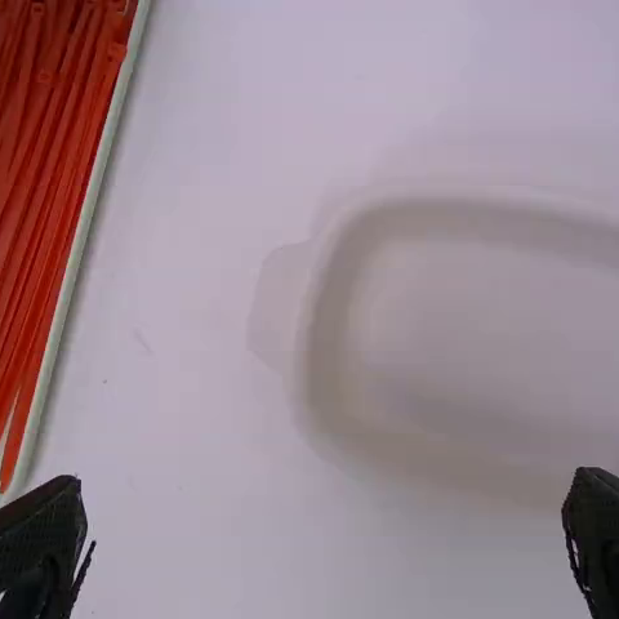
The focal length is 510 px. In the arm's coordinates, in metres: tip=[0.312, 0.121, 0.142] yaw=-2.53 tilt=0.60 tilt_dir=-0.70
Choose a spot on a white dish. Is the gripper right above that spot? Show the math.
White dish: at (491, 343)
Spot straight below the gripper: (390, 421)
Offset right in the picture ≈ 0.053 m
Offset up in the picture ≈ 0.040 m
Picture right, in the arm's axes = (cos(yaw), sin(yaw)) = (cos(-2.53), sin(-2.53)) = (-0.819, -0.574)
Picture up, in the arm's axes = (-sin(yaw), cos(yaw)) = (0.574, -0.819)
Move = offset right × picture right + offset up × picture up = 0.053 × (-0.819, -0.574) + 0.040 × (0.574, -0.819) = (-0.020, -0.063) m
Target = tip + move = (0.312, 0.121) + (-0.020, -0.063) = (0.292, 0.058) m
Length of the move = √((-0.020)² + (-0.063)²) = 0.066 m
Lined up (within 0.02 m)? 0.066 ≥ 0.02, so no
